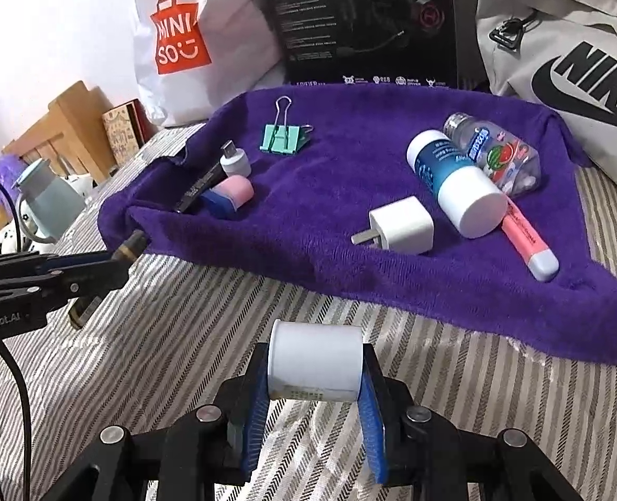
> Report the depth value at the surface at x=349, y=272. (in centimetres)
15.6cm
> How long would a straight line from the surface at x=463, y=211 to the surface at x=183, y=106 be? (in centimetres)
37.7cm
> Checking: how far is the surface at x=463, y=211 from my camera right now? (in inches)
6.3in
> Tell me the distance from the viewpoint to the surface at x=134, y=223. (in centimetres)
24.0cm
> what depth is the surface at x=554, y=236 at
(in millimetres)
151mm
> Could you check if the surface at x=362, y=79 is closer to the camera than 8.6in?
No
